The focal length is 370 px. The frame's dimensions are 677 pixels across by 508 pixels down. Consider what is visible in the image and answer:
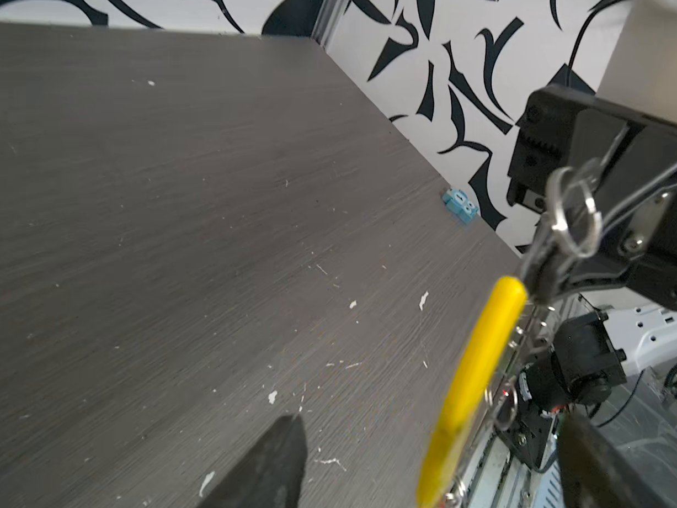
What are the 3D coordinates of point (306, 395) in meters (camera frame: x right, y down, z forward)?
(-0.026, 0.129, 0.393)

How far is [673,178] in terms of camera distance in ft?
0.35

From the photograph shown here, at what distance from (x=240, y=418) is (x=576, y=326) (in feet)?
1.23

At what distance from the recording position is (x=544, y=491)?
1.359 ft

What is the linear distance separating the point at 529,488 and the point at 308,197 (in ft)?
1.46

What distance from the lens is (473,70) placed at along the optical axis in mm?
676

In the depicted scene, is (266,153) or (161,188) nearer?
(161,188)

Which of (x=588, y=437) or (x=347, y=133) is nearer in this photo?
(x=588, y=437)

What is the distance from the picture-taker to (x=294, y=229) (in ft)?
1.66

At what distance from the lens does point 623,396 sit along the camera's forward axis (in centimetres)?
55.6

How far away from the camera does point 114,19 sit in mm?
611

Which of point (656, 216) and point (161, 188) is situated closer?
point (656, 216)

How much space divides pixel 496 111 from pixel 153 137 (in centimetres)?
56.9

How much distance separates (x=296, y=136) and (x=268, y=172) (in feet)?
0.34

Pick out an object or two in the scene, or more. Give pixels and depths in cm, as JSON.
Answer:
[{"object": "small blue block", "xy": [460, 206], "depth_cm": 66.5}]

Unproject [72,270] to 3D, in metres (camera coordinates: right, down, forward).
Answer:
(-0.220, 0.011, 0.388)

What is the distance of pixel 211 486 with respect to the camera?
33.1 centimetres

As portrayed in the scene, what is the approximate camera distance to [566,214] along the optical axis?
4.12 inches
